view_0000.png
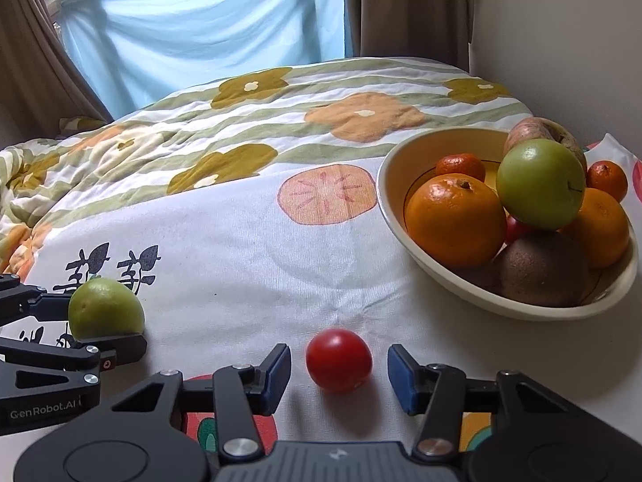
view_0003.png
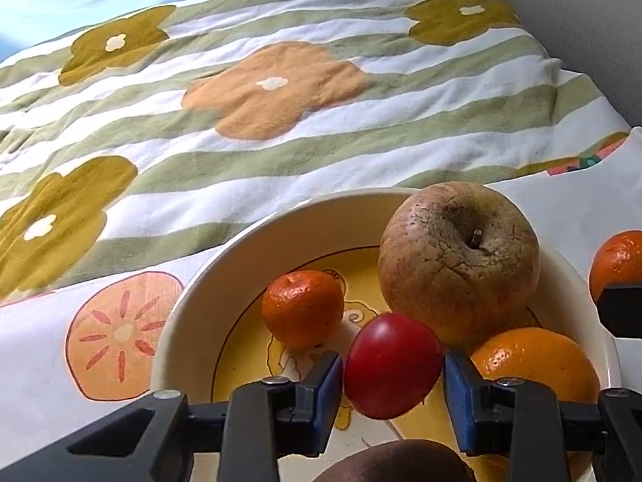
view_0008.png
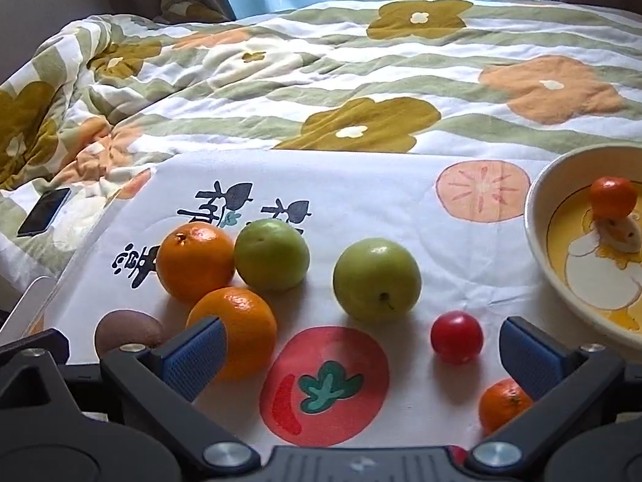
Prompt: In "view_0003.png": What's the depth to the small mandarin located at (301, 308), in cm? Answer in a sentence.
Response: I'd estimate 21.2 cm.

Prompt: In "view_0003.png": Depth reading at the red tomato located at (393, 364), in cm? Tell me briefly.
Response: About 13.8 cm.

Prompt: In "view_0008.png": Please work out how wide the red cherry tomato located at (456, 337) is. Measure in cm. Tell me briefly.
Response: Somewhere near 3.0 cm.

